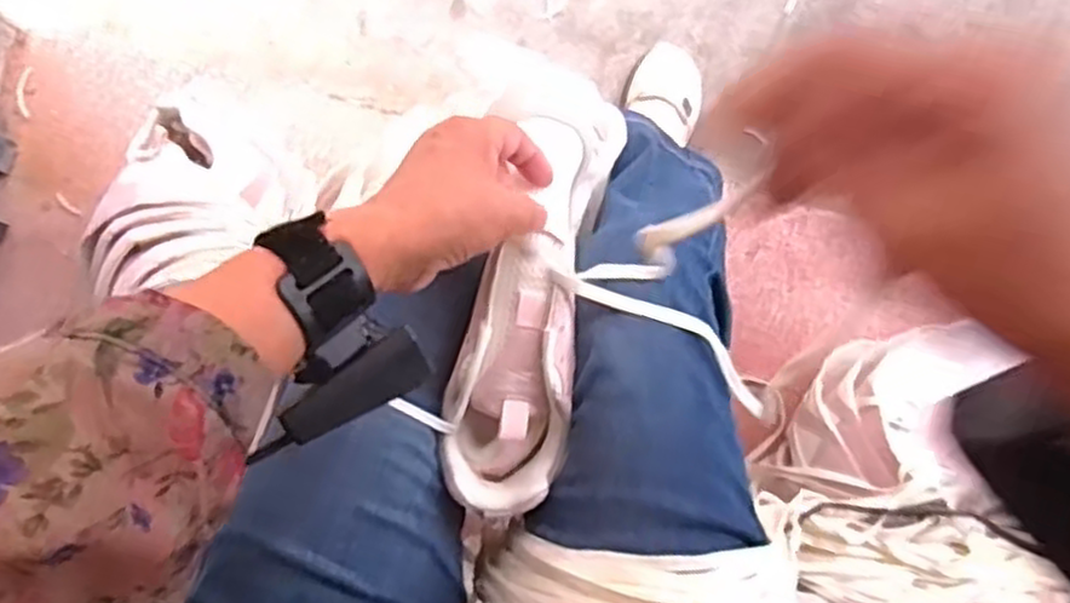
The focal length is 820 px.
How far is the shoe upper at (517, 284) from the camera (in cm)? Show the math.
Edge pixels: (562, 96), (493, 517)
True span ~ 25.0 cm
Span in pixels = sqrt((562 - 493)**2 + (517 - 96)**2) = 427 px
Depth = focal length * true span / span in pixels = 820 * 25.0 / 427 = 48.0 cm
